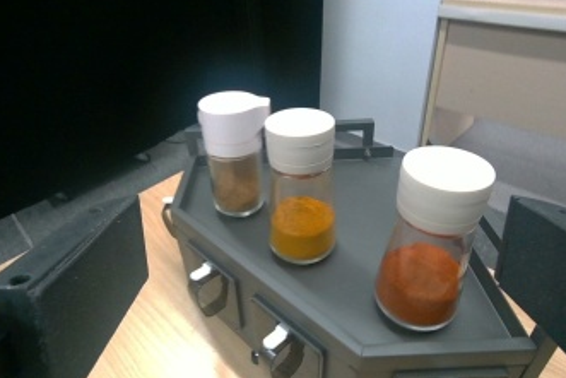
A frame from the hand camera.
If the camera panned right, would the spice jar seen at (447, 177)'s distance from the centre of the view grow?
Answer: no
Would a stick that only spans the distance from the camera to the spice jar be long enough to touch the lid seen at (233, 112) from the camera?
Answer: no
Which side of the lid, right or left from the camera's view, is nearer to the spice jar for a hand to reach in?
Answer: right
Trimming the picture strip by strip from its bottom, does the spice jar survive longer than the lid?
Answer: no
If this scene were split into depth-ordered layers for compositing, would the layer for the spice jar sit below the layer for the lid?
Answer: no
